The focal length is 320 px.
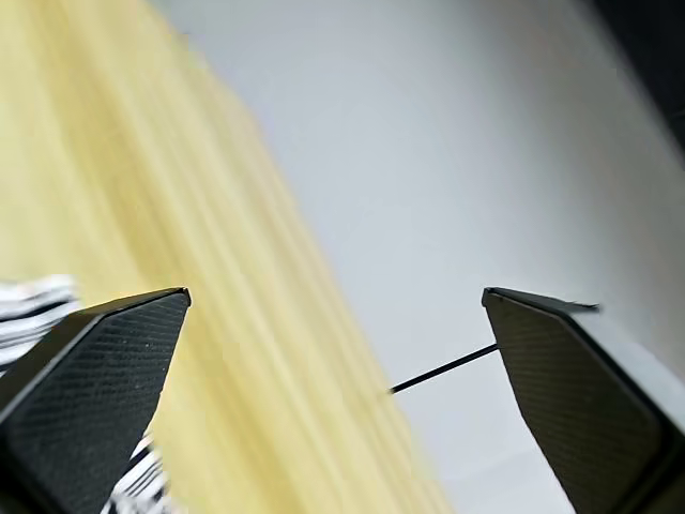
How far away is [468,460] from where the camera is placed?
1067 mm

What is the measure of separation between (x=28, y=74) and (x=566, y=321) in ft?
1.180

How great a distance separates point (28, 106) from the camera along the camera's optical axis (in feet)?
0.729

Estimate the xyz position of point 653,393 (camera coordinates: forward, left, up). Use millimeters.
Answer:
(46, -45, -17)

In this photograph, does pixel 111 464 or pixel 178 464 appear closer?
pixel 111 464

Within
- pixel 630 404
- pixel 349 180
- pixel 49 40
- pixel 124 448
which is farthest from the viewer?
pixel 349 180

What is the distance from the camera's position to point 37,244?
0.607 ft

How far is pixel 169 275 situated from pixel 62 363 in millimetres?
247

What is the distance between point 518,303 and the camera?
78mm

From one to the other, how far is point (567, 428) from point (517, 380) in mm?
20

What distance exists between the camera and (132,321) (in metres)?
0.071

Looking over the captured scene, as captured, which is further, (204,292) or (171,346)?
(204,292)

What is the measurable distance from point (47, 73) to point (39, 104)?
1.77 inches

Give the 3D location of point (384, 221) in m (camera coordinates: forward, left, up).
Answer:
(1.075, -0.151, 0.178)

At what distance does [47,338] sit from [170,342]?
0.107 ft

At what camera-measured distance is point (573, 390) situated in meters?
0.060

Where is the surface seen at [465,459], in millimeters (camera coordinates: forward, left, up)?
(1067, -412, -606)

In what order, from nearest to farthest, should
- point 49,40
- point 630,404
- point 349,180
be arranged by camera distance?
point 630,404
point 49,40
point 349,180

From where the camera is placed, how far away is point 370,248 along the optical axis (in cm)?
106.7

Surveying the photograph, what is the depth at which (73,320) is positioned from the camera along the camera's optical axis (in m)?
0.062

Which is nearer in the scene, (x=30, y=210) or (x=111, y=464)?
(x=111, y=464)

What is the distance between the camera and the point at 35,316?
164mm

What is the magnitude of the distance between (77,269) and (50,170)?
76 mm
